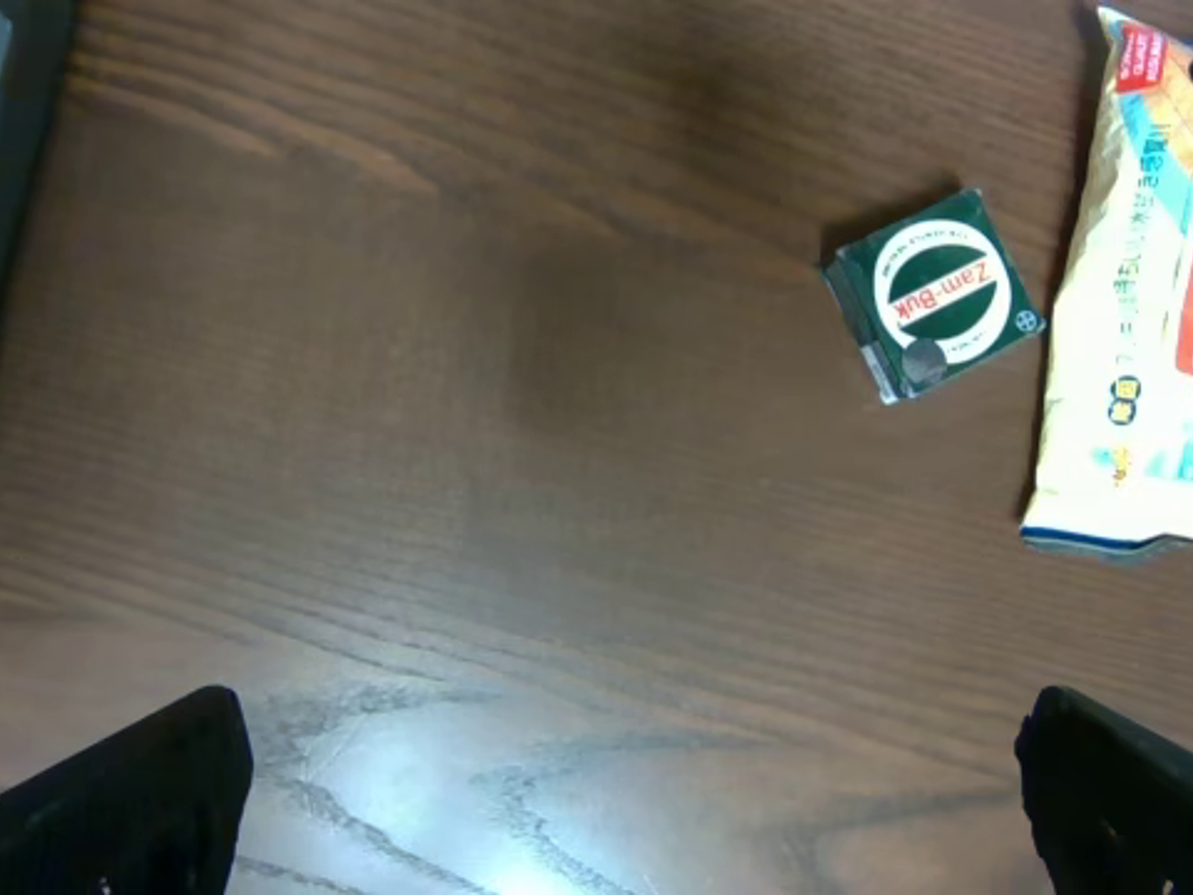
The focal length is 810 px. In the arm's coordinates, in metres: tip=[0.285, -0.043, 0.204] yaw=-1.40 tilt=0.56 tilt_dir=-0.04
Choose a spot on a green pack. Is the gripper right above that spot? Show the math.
Green pack: pixel (928, 287)
Going straight down, the gripper lands at: (549, 590)
Error right in the image ~ 0.139 m
Error up in the image ~ 0.115 m
Image right, in the arm's axes = (cos(yaw), sin(yaw)) = (cos(-1.40), sin(-1.40)) = (0.170, -0.985)
Image up, in the arm's axes = (-sin(yaw), cos(yaw)) = (0.985, 0.170)
Move = error right * image right + error up * image up = 0.139 * (0.170, -0.985) + 0.115 * (0.985, 0.170) = (0.137, -0.117) m
New position = tip + move = (0.285, -0.043) + (0.137, -0.117) = (0.422, -0.160) m
Distance to move = sqrt(0.137**2 + (-0.117)**2) = 0.180 m
Lined up (within 0.02 m)? 0.180 >= 0.02, so no
